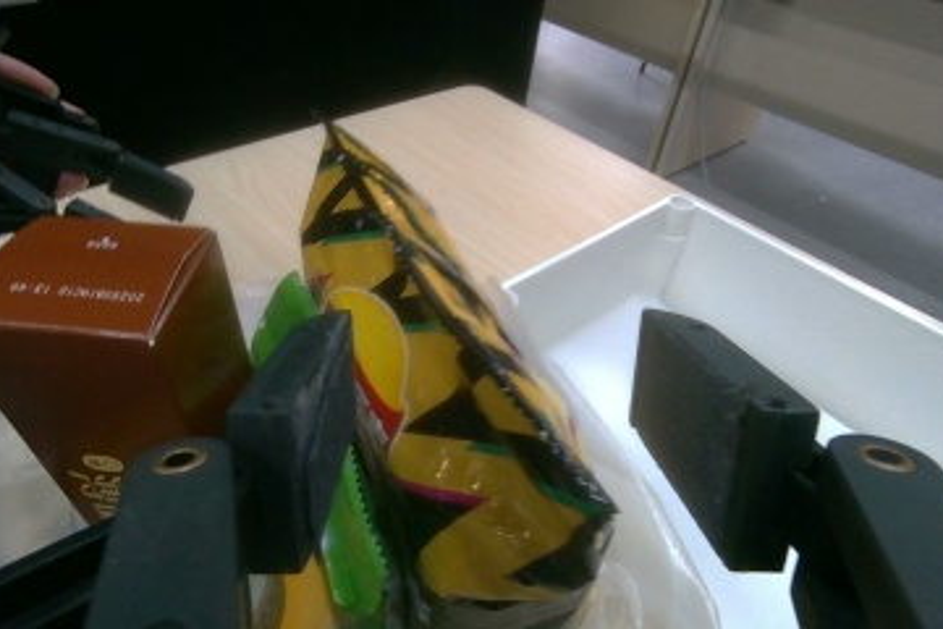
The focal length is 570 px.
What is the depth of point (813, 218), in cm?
173.6
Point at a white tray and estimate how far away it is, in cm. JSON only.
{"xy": [897, 378], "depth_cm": 32.9}
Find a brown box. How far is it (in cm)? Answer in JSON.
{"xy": [87, 326], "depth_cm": 13.6}
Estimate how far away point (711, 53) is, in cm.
155.7
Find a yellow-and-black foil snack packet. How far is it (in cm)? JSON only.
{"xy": [493, 504], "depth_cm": 11.5}
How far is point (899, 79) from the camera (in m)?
1.26
